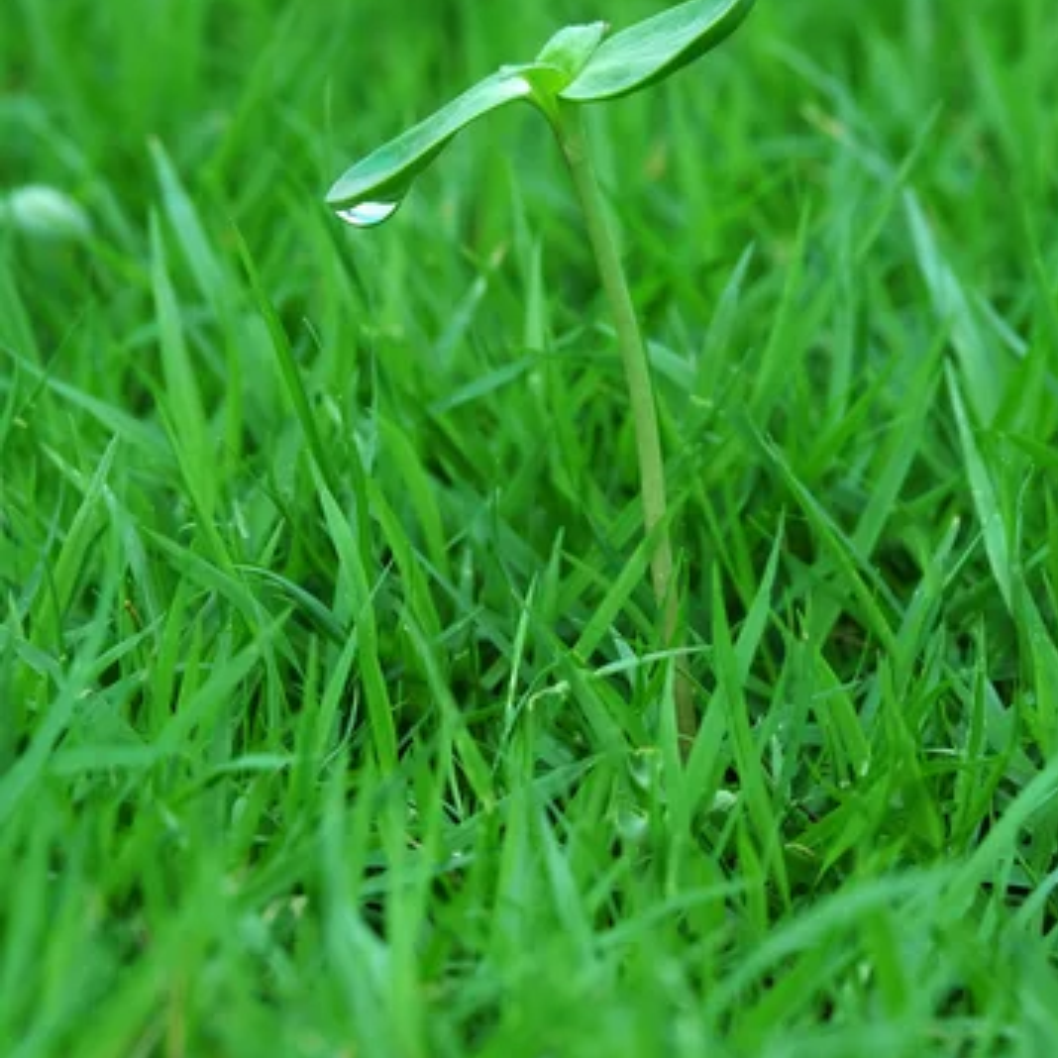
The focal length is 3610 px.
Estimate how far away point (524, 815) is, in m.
0.34
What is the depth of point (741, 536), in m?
0.39
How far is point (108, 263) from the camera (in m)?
0.46
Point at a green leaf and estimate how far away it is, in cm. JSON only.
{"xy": [417, 150], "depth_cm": 33.8}
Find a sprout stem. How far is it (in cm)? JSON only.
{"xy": [634, 396], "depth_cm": 36.2}
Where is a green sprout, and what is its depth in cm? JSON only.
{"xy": [560, 105], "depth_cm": 35.4}
